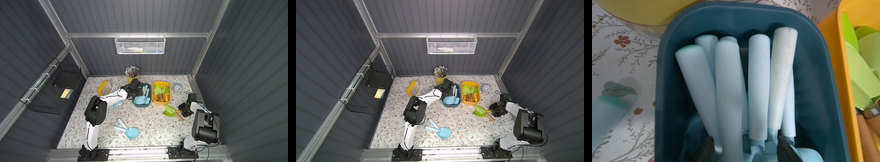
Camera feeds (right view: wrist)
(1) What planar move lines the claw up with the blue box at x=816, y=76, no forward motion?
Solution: Right 0.087 metres, then up 0.016 metres
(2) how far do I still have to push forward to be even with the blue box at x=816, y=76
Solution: 0.069 metres
